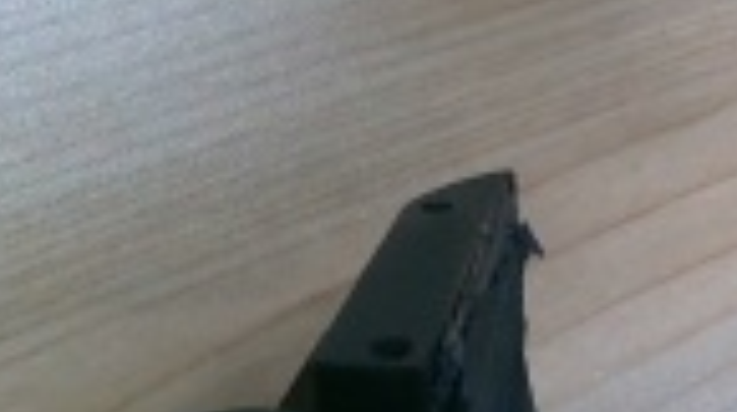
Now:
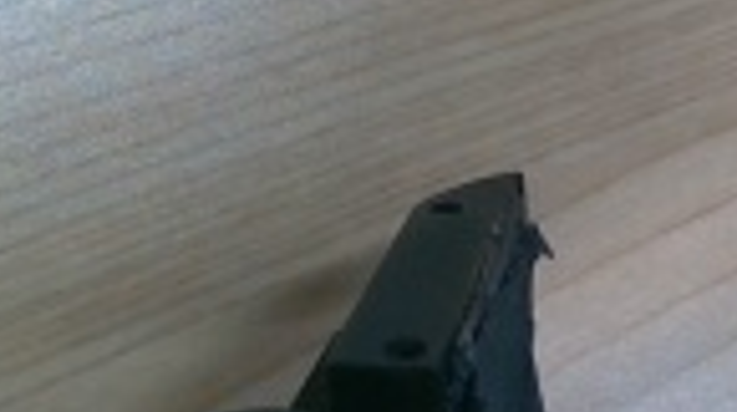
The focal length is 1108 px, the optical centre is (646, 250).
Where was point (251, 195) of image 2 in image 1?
[164, 200]
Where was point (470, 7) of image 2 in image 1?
[386, 16]
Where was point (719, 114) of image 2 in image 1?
[651, 117]
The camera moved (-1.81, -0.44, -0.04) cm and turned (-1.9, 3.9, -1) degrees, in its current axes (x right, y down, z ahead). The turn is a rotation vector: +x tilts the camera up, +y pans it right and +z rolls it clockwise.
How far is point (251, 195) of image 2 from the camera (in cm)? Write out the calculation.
Match in image 1: (164, 200)
Lens distortion: small
Corrected for the turn = (164, 200) rotated by (1.9, -3.9, 1) degrees = (72, 151)
Disparity in x = 72 - 251 = -179 px
Pixels from centre = 72 - 646 = -574 px
Depth = (focal length · move right - pixels from centre · move ahead) / disparity = (1108 · (-1.81) - (-574) · (-0.04)) / (-179) = (-2005.48 - 22.96) / (-179) = -2028.44 / (-179) = 11.3 cm
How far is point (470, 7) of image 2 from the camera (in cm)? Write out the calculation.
Match in image 1: (386, 16)
Lens distortion: small
Corrected for the turn = (386, 16) rotated by (1.9, -3.9, 1) degrees = (307, -33)
Disparity in x = 307 - 470 = -163 px
Pixels from centre = 307 - 646 = -339 px
Depth = (focal length · move right - pixels from centre · move ahead) / disparity = (1108 · (-1.81) - (-339) · (-0.04)) / (-163) = (-2005.48 - 13.56) / (-163) = -2019.04 / (-163) = 12.4 cm
